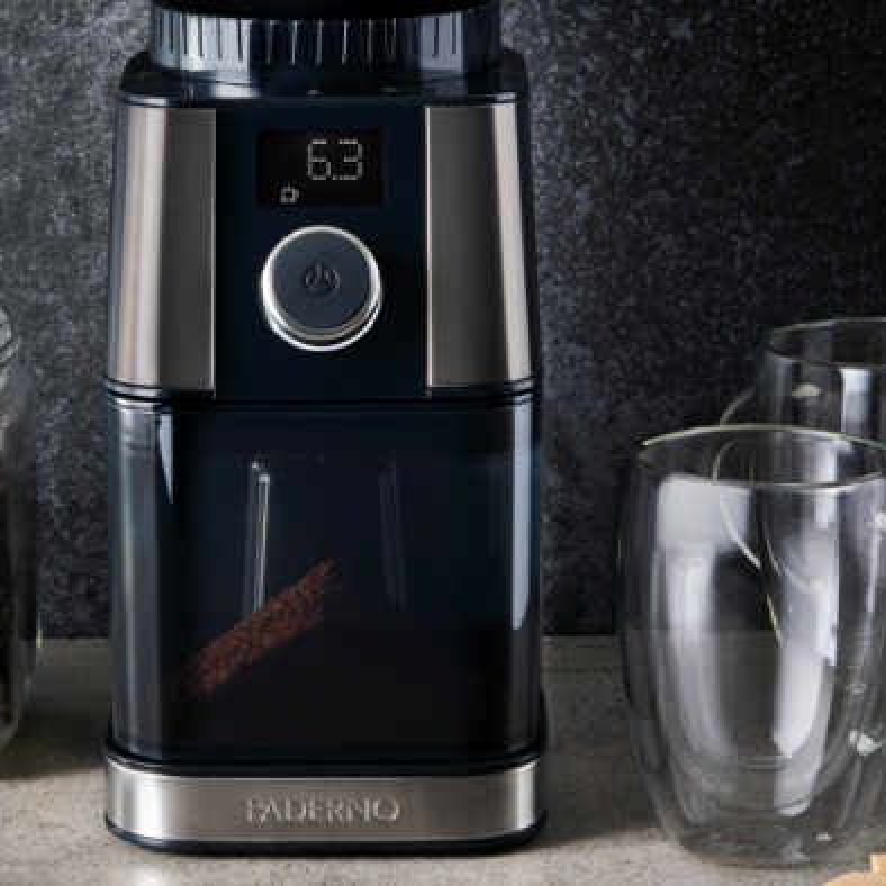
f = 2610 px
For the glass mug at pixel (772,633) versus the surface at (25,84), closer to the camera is the glass mug at pixel (772,633).
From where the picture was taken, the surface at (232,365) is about 74.9 cm away.
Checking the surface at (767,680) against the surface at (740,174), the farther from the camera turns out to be the surface at (740,174).
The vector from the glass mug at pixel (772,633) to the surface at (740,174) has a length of 22.7 cm.
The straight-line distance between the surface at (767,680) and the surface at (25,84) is 34.4 cm.
